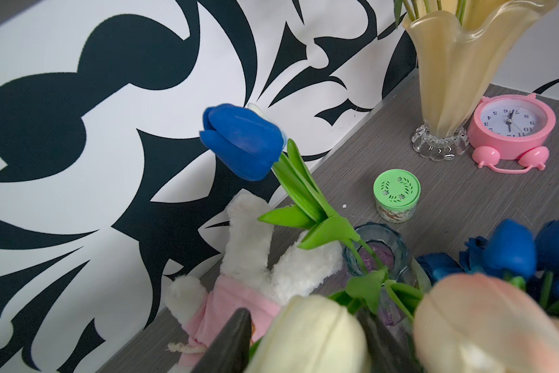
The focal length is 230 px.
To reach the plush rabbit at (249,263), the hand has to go left.
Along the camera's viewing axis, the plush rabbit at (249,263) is 31.5 cm out.
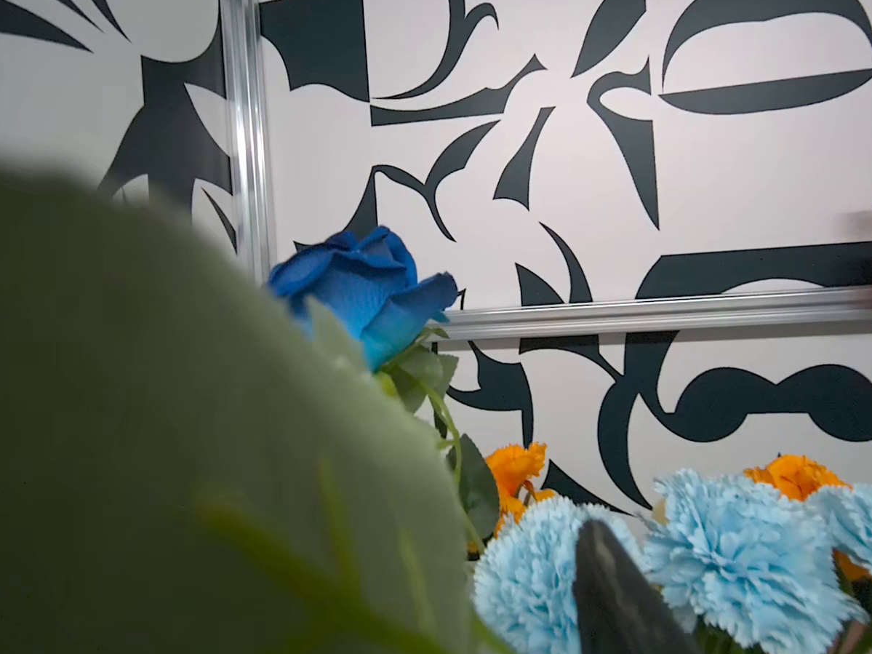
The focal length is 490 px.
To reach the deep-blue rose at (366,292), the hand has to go left.
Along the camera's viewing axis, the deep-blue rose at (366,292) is 15.5 cm out.
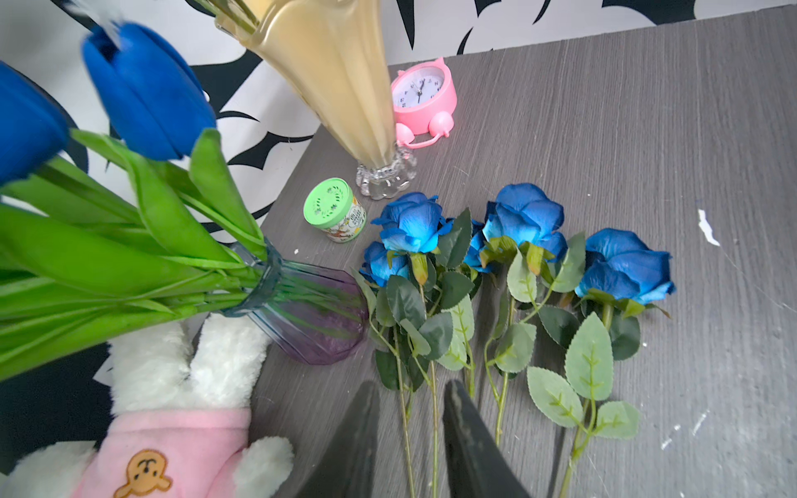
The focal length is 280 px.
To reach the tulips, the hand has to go left.
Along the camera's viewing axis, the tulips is 9.3 cm out.
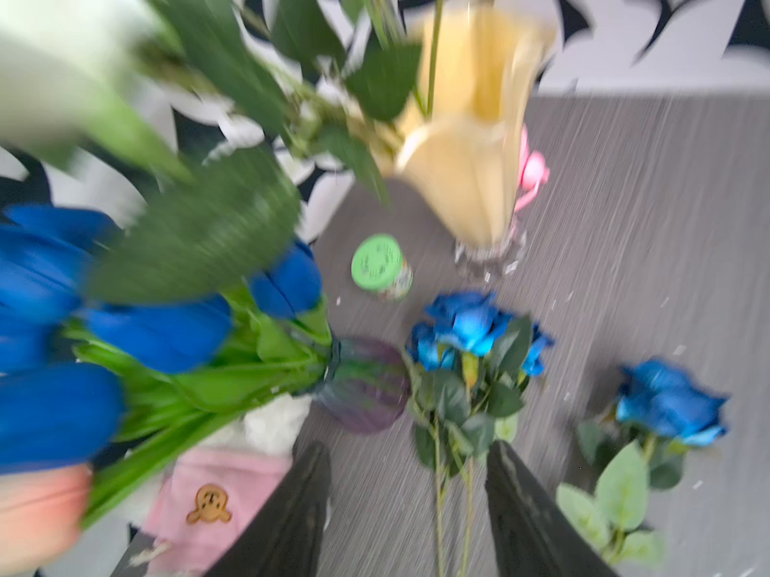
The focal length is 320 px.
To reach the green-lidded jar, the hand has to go left.
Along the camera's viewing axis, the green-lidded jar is 39.9 cm out.
